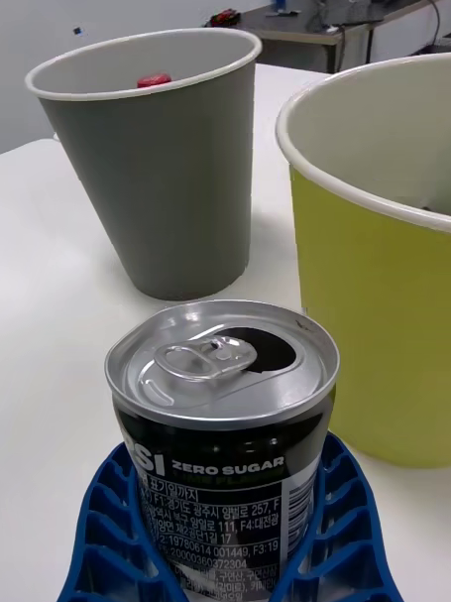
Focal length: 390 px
**If I'm looking through this camera, how far away is the spot at pixel x=144, y=180? A rough figure will do.**
~331 mm

**If I'm looking through this camera, how far away is the spot at pixel x=434, y=124? A rough figure will do.**
~279 mm

**If I'm looking through this camera, how far away is the spot at pixel x=447, y=390? A rough figure will do.**
~200 mm

**If I'm looking through this camera, how far away is the spot at pixel x=79, y=309? A rough figure will do.**
~457 mm

**If I'm looking through this camera, how far away is the spot at pixel x=102, y=274? A rough figure will do.**
~503 mm

**If I'm looking through this camera, how far away is the spot at pixel x=444, y=448? A rough figure will do.**
~255 mm

**Where along the depth axis is the spot at pixel x=82, y=153, counting from the camera? A rough figure will do.**
~323 mm

